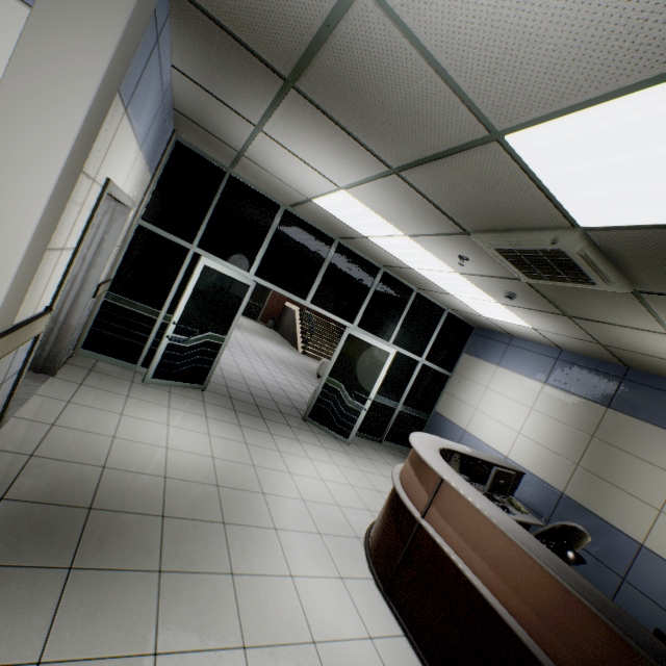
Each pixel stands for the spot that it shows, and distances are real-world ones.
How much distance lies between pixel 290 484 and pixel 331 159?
3540 millimetres

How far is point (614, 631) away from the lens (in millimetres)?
1689

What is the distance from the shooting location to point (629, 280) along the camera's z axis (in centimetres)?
266

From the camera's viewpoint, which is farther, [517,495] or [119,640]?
[517,495]

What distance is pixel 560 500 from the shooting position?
5.16 meters

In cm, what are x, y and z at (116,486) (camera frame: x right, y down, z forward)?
(-175, 124, 268)

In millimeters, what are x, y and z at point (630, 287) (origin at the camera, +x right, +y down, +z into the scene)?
(2445, -373, 2740)

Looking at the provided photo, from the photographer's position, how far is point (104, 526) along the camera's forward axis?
7.55ft

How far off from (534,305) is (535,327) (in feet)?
4.02

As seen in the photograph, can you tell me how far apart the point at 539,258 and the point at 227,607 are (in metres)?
3.54

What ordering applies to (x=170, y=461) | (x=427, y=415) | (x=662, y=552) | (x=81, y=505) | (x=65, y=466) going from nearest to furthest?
(x=81, y=505) < (x=65, y=466) < (x=170, y=461) < (x=662, y=552) < (x=427, y=415)

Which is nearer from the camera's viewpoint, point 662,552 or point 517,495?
point 662,552

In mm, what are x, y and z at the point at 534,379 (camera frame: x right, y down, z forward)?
(3730, 858, 6168)

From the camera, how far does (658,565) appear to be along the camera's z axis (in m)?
4.11

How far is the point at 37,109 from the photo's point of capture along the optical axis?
1497 millimetres

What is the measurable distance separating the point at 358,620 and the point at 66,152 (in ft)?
11.5

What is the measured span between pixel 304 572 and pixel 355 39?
3629mm

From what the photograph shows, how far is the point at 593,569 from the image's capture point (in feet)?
15.0

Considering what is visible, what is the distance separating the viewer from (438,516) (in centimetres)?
277

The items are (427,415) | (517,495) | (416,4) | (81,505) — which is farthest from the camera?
(427,415)

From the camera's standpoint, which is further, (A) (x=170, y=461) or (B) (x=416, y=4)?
(A) (x=170, y=461)

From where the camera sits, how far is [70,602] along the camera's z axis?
5.85 ft

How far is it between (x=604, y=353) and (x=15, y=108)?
6.58 metres
